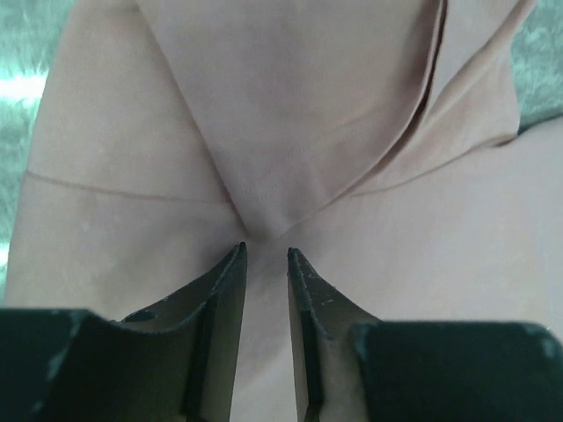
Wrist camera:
I'd like the distance from the camera to the spot at (213, 96). Approx. 13 cm.
For the spot at (549, 161) and the spot at (341, 245), how much farther from the camera is the first? Approx. 4 cm.
Quick one: how much further out is the spot at (383, 243) than the spot at (451, 375)? Approx. 15 cm.
What's the camera's distance to the spot at (363, 170)? Approx. 15 cm.
How far does the spot at (331, 262) lie from the point of view of this shot? Approx. 17 cm.
